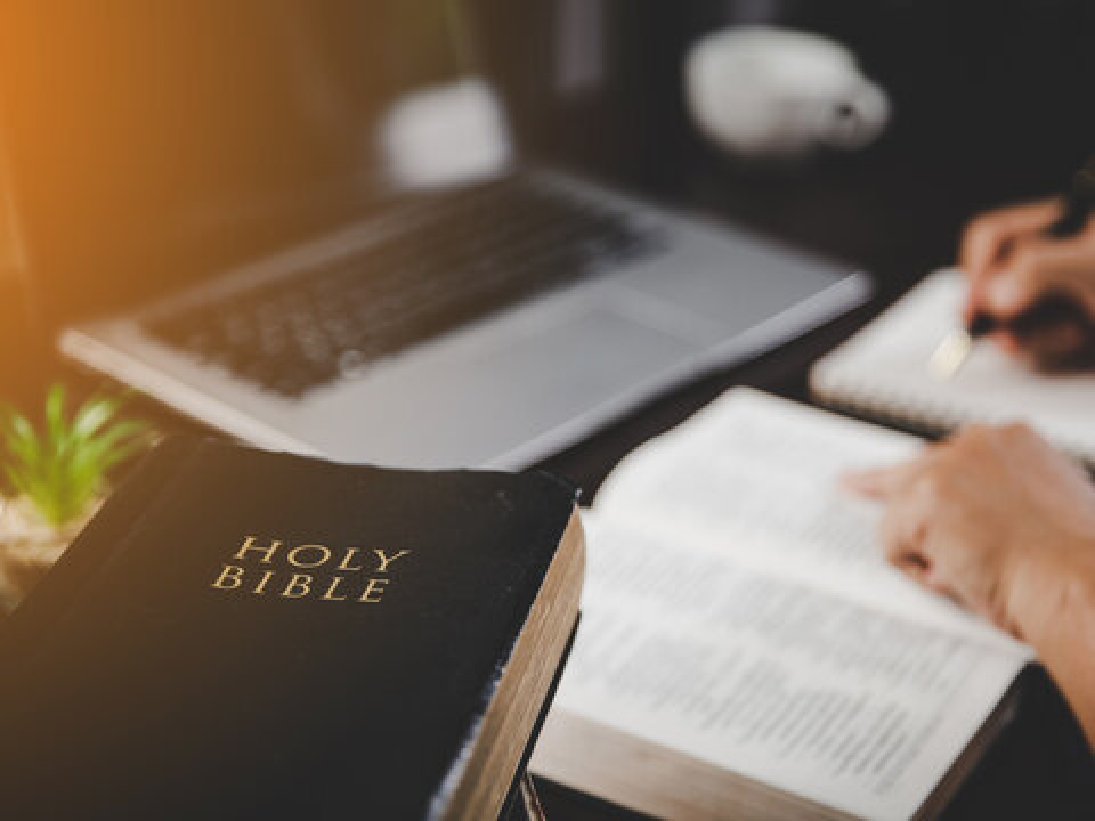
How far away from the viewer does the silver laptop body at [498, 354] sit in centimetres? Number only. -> 75.8
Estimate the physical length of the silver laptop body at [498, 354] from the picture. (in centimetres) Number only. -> 32.1
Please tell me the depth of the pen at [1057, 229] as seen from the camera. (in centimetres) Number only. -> 80.4
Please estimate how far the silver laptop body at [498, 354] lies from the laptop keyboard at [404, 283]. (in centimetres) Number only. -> 7.0
